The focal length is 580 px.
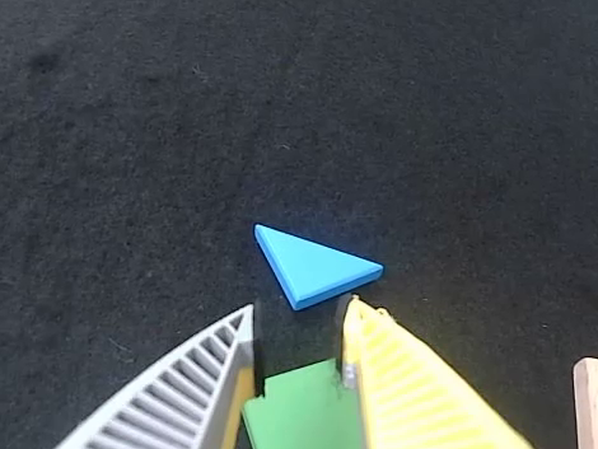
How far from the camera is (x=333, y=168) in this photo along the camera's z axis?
20.5cm

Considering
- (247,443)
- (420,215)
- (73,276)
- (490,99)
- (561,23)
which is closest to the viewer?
(247,443)

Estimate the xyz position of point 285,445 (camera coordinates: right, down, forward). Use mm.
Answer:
(-3, 54, 142)

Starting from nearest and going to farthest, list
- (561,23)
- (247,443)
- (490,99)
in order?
(247,443) < (490,99) < (561,23)

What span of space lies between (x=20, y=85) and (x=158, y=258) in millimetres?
92

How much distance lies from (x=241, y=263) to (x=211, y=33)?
0.368ft

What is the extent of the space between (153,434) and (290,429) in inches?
2.45

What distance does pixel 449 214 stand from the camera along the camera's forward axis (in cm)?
19.9

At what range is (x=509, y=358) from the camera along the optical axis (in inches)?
6.74

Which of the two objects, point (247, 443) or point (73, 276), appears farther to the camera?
point (73, 276)

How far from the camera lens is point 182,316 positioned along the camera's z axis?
16.7cm

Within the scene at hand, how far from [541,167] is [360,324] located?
122 millimetres

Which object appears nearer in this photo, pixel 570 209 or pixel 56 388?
pixel 56 388

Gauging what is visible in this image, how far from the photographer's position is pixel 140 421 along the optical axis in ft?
0.298

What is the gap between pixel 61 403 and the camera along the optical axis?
0.490 feet

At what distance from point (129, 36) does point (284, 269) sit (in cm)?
12.7

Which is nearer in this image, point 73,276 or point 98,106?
point 73,276

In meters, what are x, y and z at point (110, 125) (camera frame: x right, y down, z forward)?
(-0.067, -0.035, 0.205)

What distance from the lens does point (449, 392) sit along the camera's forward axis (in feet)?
0.341

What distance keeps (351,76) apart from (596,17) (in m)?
0.132

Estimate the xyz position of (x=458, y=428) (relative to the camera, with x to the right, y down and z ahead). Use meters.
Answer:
(0.026, 0.033, 0.095)

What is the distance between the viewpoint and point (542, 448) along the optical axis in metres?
0.157

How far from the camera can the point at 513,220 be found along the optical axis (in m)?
0.201
